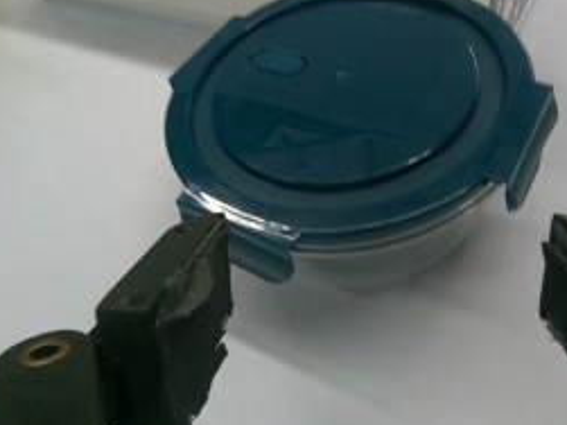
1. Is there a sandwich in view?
no
2. In terms of distance from the camera, does the spot at (25, 127) exceed the round container at pixel (364, 96)? It may not be in the frame, in which case answer n/a.
yes
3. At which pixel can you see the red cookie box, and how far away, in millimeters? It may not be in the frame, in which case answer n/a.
n/a
4. Checking: how far is the spot at (233, 389) from the spot at (308, 331)?
around 40 mm
5. Work out how far the spot at (71, 365) is from the camera's viewpoint.
around 66 mm
